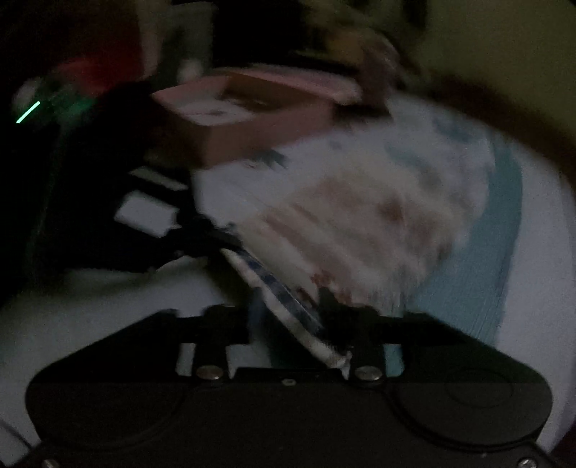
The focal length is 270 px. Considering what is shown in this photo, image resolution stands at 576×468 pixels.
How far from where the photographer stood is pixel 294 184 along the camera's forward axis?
12.58 inches

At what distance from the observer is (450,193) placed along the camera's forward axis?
31.7 cm

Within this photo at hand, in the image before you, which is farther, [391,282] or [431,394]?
[391,282]

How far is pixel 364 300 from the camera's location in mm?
191

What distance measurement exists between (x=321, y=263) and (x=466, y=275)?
144 millimetres

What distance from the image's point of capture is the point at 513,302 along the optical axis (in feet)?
0.606

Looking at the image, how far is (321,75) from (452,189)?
31.67 inches

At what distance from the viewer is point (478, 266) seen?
0.722 ft

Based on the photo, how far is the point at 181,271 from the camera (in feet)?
0.716

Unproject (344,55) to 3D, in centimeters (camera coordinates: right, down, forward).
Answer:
(24.2, -78.6, 98.4)

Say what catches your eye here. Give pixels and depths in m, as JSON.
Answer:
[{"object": "pink box", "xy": [252, 119], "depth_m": 0.330}, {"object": "bag", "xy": [360, 216], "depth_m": 0.250}]

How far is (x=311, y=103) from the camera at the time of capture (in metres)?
0.441

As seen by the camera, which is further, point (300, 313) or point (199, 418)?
point (300, 313)

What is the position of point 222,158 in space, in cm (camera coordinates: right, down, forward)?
(-9.2, -10.0, 34.7)

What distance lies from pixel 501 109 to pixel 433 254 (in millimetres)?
1368

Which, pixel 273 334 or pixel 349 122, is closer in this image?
pixel 273 334

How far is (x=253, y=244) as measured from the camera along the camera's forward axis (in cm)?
24.1

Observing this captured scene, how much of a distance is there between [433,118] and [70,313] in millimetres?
799
